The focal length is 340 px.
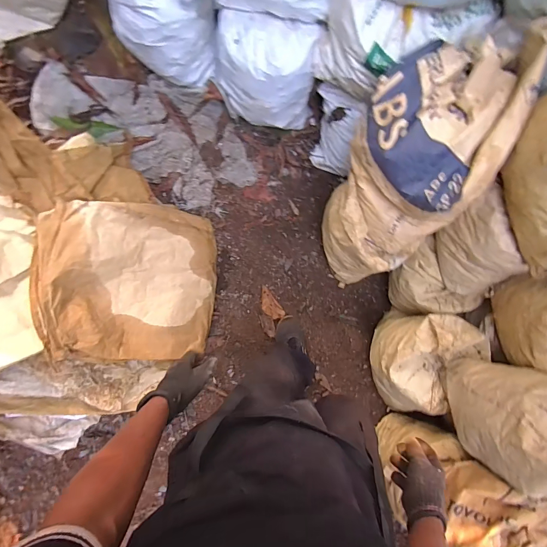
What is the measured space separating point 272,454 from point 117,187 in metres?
0.95

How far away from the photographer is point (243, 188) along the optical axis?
124.8cm

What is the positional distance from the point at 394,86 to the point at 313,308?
2.497ft

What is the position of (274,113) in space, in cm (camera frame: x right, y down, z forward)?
(0.9, -48.8, 110.2)

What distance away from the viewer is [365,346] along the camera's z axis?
4.159 ft

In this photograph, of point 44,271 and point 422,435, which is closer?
point 44,271

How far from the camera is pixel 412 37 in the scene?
80.9cm

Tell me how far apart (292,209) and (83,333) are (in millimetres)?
798

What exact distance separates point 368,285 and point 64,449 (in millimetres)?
1153

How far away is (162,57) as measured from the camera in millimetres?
1015

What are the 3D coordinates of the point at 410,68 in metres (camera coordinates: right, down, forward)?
(0.305, -0.446, 0.768)

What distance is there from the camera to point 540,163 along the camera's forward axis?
2.126 feet

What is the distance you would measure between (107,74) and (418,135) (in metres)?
0.96

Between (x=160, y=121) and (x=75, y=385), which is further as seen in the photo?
(x=160, y=121)

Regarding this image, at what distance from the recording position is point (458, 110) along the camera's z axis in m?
0.76

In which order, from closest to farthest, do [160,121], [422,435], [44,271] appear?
[44,271] → [422,435] → [160,121]

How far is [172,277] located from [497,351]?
1.06 meters

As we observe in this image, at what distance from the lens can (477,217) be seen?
836 mm

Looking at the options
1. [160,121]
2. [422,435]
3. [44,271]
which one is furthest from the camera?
[160,121]

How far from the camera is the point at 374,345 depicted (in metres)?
1.16

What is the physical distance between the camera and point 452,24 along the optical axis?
809 mm

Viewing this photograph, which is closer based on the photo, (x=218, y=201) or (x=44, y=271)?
(x=44, y=271)

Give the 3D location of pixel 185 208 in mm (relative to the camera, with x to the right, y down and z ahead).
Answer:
(-299, -215, 1224)
